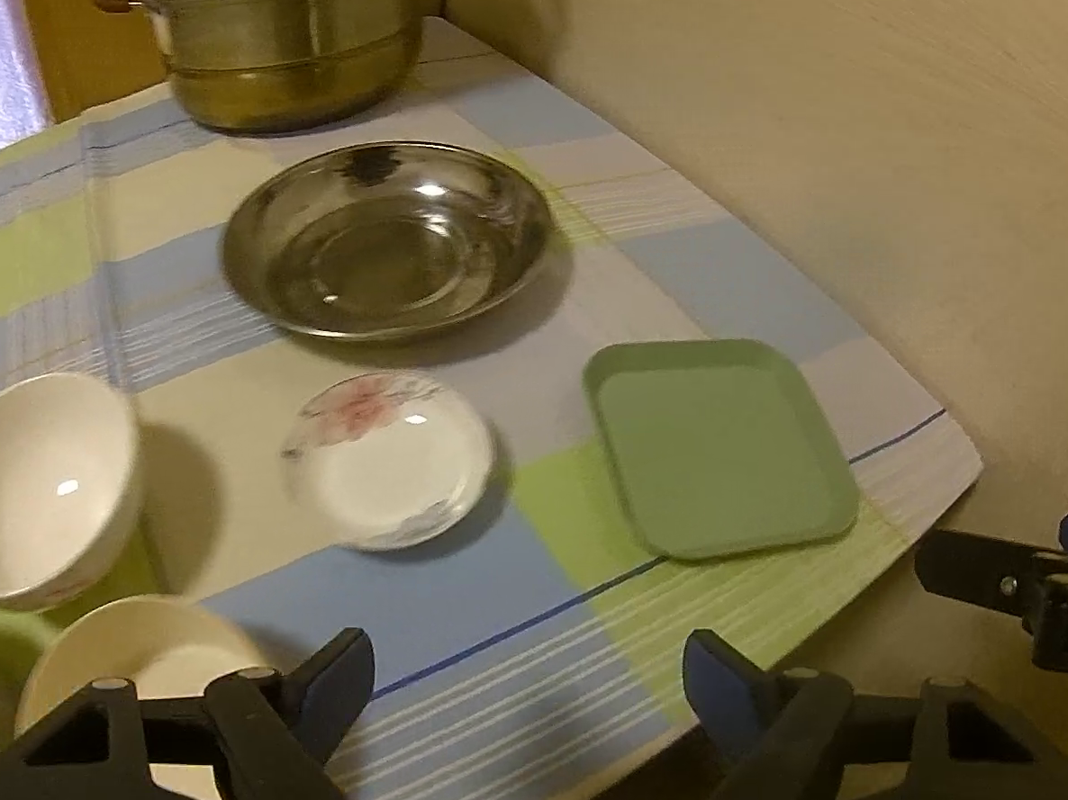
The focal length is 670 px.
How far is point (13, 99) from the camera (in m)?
0.558
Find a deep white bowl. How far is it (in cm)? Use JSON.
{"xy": [33, 498], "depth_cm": 27.2}
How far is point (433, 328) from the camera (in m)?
0.354
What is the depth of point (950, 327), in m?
0.381
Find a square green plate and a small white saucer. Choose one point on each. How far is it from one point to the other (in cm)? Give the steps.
Square green plate: at (724, 453), depth ≈ 35.9 cm
Small white saucer: at (389, 453), depth ≈ 33.7 cm
Offset across the image ≈ 17.9 cm
Depth offset = 35.9 − 33.7 = 2.2 cm
Total distance = √(offset across the image² + depth offset²) = √(17.9² + 2.2²) = 18.0 cm
